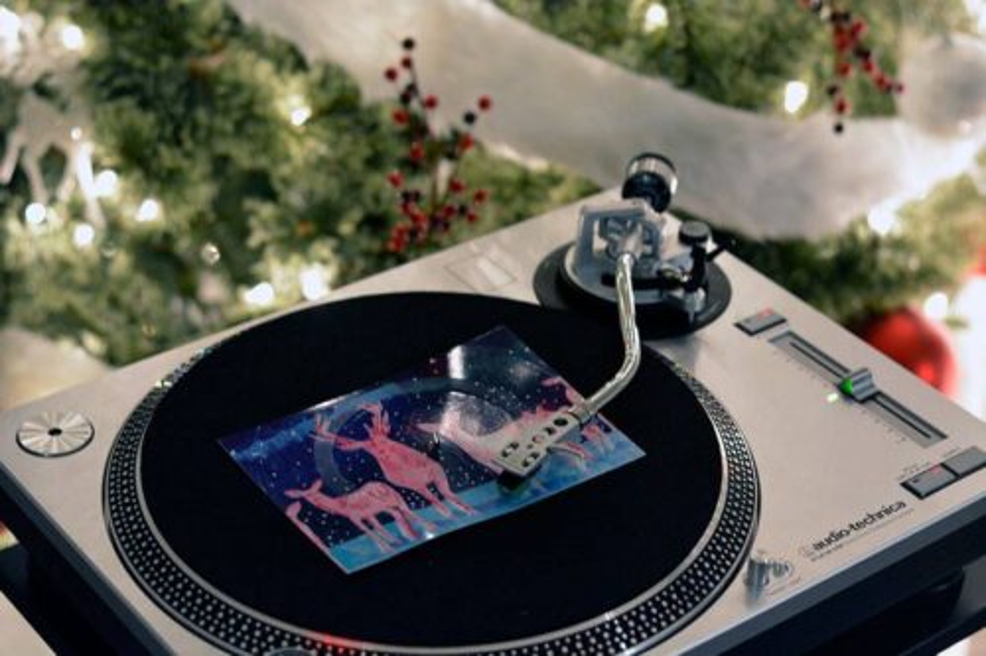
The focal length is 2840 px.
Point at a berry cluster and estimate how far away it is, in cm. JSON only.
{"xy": [430, 162], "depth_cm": 186.9}
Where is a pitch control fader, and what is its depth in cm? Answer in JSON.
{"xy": [843, 377], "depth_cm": 150.4}
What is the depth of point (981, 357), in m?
2.20
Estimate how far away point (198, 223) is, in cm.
183.3
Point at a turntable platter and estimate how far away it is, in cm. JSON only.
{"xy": [472, 572], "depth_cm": 134.0}
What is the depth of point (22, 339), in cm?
182.7
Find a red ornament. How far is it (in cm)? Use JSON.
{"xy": [914, 347], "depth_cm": 208.2}
